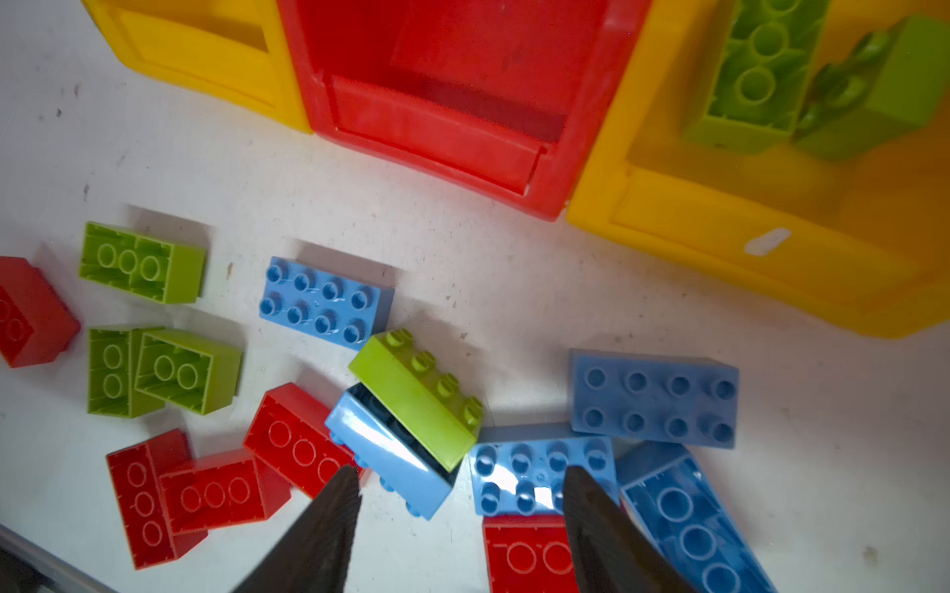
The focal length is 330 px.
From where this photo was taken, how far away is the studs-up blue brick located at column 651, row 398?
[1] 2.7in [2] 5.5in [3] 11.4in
2

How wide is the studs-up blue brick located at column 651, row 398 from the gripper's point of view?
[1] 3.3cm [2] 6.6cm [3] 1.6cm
1

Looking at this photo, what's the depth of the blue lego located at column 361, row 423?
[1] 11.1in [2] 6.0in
2

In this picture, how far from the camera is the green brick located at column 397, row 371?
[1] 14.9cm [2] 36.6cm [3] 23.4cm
1

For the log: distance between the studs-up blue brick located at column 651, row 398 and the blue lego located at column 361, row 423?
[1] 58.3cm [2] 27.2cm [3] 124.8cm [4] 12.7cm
4

